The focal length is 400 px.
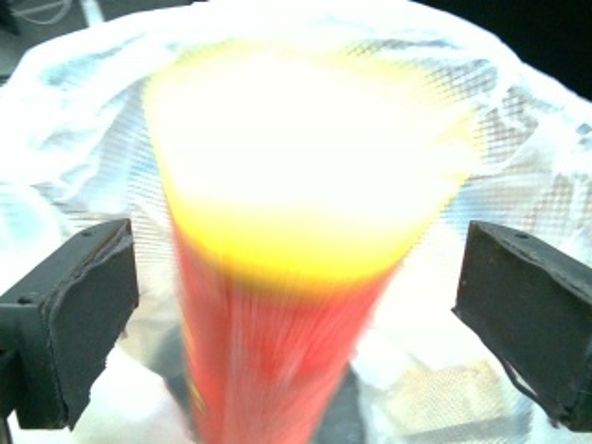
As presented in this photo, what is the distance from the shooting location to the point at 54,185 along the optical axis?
0.466 ft

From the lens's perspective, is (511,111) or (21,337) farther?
(511,111)

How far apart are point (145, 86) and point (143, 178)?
52 millimetres

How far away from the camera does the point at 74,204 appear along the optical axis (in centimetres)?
15.7

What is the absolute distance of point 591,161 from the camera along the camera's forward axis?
0.167 metres

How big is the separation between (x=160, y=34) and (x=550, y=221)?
0.606 feet

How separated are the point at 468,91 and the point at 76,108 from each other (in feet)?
0.546

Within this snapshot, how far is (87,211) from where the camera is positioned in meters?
0.167

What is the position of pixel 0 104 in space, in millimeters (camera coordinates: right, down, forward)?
(-97, -39, 123)

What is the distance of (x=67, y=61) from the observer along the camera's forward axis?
0.138 metres

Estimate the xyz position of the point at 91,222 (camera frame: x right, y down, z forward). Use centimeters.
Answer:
(-9.2, 0.0, 17.3)

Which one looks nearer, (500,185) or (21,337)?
(21,337)

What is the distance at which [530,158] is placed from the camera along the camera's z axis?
0.187m

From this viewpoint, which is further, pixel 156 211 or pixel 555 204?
pixel 156 211

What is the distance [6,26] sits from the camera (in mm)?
1318

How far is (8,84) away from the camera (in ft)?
0.416

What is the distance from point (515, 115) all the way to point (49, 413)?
0.649ft
